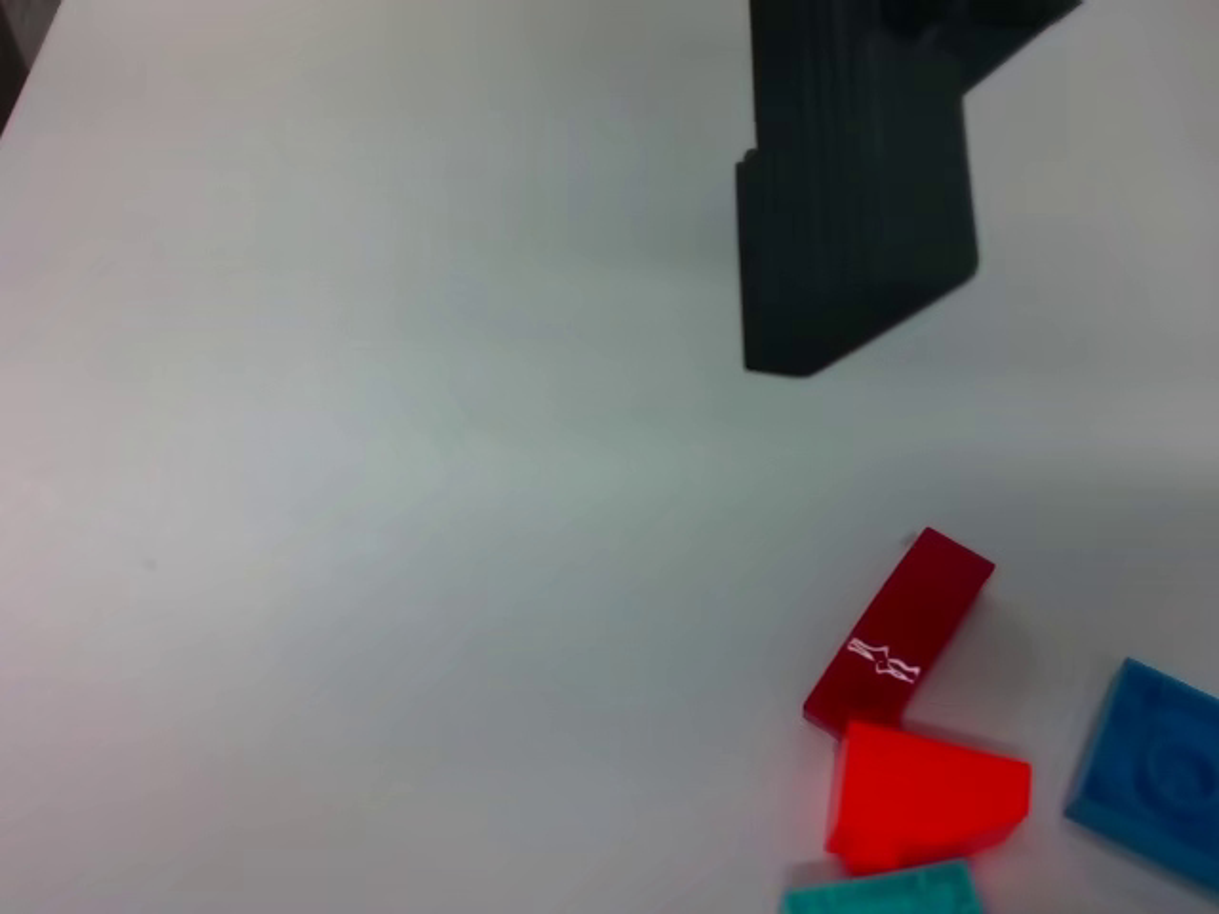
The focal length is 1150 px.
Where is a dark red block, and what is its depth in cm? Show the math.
Location: (899, 631)
Opposite edges: (861, 617), (934, 664)
Size in pixels = √((934 - 861)² + (664 - 617)²) = 87 px
True size ≈ 1.6 cm
Depth = focal length · true size / size in pixels = 1150 · 1.6 / 87 = 21.1 cm
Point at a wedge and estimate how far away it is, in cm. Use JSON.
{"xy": [928, 793], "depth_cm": 19.7}
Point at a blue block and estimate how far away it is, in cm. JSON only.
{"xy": [1147, 772], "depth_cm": 20.4}
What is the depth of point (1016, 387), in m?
0.269
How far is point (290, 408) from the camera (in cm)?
26.2
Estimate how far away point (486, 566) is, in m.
0.238
